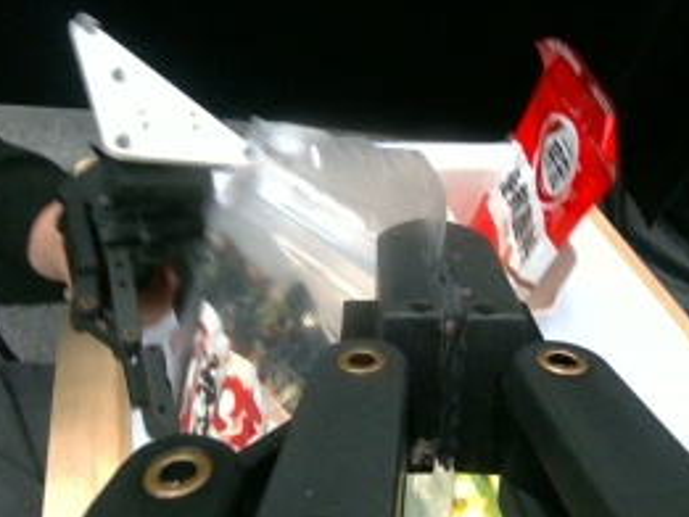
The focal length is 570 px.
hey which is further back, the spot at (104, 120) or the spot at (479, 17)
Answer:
the spot at (479, 17)
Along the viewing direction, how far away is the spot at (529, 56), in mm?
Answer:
1519 mm
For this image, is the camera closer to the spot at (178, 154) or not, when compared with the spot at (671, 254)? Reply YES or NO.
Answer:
YES
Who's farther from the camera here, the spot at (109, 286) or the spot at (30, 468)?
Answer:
the spot at (30, 468)
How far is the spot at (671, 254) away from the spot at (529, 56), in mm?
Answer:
733 mm
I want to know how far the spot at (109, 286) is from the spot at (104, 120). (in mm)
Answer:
72 mm
